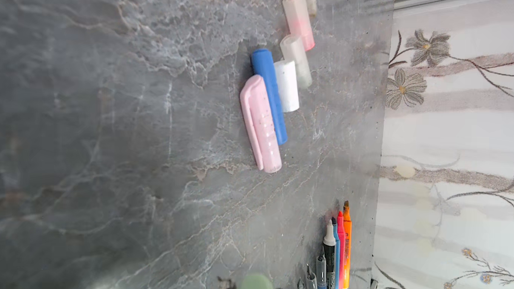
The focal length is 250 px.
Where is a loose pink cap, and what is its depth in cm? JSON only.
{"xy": [259, 123], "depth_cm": 14.9}
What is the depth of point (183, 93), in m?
0.113
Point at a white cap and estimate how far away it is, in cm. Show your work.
Location: (286, 87)
Endpoints: (283, 60), (292, 111)
Size in pixels = √((292 - 283)² + (111 - 60)²) = 52 px
Real size ≈ 3.2 cm
Distance from the camera = focal length × real size / size in pixels = 250 × 3.2 / 52 = 15.4 cm
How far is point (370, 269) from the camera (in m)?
0.632
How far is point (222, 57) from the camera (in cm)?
13.1
